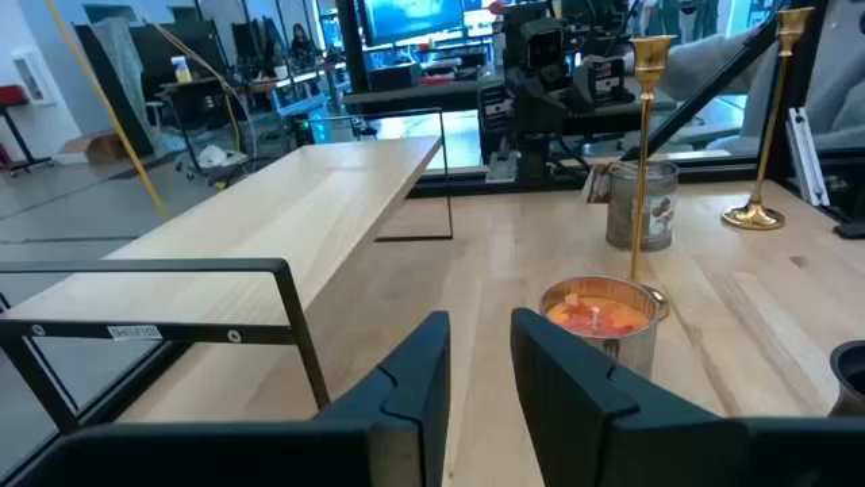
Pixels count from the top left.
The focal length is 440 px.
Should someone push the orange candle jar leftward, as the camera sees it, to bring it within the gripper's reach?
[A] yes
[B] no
A
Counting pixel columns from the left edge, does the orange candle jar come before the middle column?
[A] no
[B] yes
A
